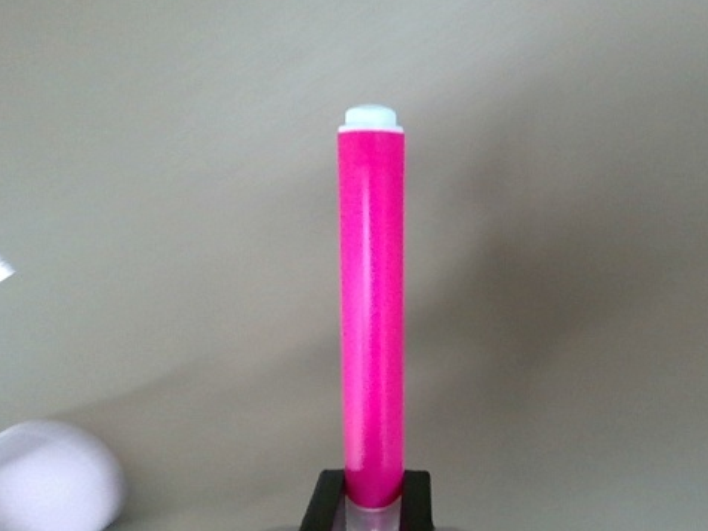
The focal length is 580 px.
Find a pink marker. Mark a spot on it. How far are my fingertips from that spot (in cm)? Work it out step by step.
Where the fingertips would meet: at (373, 505), depth ≈ 16.4 cm
Pink marker: at (369, 136), depth ≈ 12.6 cm
Ahead = object depth − fingertip depth = 12.6 − 16.4 = -3.8 cm
Right of the fingertips ≈ 0.2 cm
Down from the fingertips ≈ -9.5 cm
Total distance = √(ahead² + right² + down²) = √((-3.8)² + 0.2² + (-9.5)²) = 10.2 cm
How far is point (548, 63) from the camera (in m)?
0.239
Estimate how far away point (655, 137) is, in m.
0.247
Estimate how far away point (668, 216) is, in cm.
25.8
